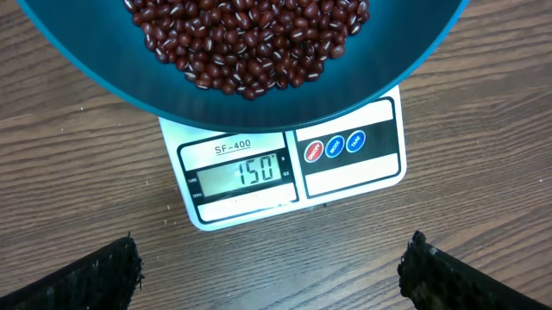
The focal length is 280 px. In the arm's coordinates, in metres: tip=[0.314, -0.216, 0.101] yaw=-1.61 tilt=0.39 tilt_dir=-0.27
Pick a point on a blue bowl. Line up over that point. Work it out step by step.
Blue bowl: pixel (87, 27)
Where the gripper would land: (263, 195)
Offset right in the picture: about -0.071 m
Offset up in the picture: about 0.081 m
Picture right, in the arm's axes = (cos(yaw), sin(yaw)) = (cos(-1.61), sin(-1.61)) = (-0.039, -0.999)
Picture up, in the arm's axes = (-sin(yaw), cos(yaw)) = (0.999, -0.039)
Move = offset right * picture right + offset up * picture up = -0.071 * (-0.039, -0.999) + 0.081 * (0.999, -0.039) = (0.084, 0.068) m
Target = tip + move = (0.314, -0.216) + (0.084, 0.068) = (0.398, -0.148) m
Distance to move = sqrt(0.084^2 + 0.068^2) = 0.108 m
Lined up already (within 0.02 m)? 0.108 >= 0.02, so no
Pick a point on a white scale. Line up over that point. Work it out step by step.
White scale: pixel (254, 176)
Where the gripper would land: (263, 195)
Offset right in the picture: about -0.006 m
Offset up in the picture: about 0.012 m
Picture right, in the arm's axes = (cos(yaw), sin(yaw)) = (cos(-1.61), sin(-1.61)) = (-0.039, -0.999)
Picture up, in the arm's axes = (-sin(yaw), cos(yaw)) = (0.999, -0.039)
Move = offset right * picture right + offset up * picture up = -0.006 * (-0.039, -0.999) + 0.012 * (0.999, -0.039) = (0.012, 0.006) m
Target = tip + move = (0.314, -0.216) + (0.012, 0.006) = (0.326, -0.210) m
Distance to move = sqrt(0.012^2 + 0.006^2) = 0.013 m
Lined up already (within 0.02 m)? 0.013 < 0.02, so yes
